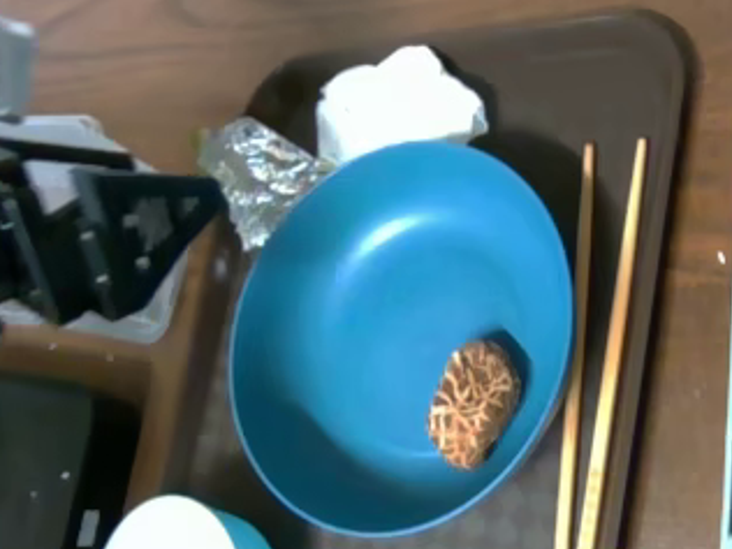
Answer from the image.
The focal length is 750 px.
[request] How far is the brown food scrap at <476, 397> from me, looking through this camera?
[reply] 37.2 centimetres
[request] the depth at the bowl at <408, 265>?
[reply] 43.3 centimetres
[request] Please work out how wide the brown food scrap at <476, 397> is.
[reply] 4.0 centimetres
[request] Measure longest side of the brown food scrap at <476, 397>.
[reply] 6.2 centimetres
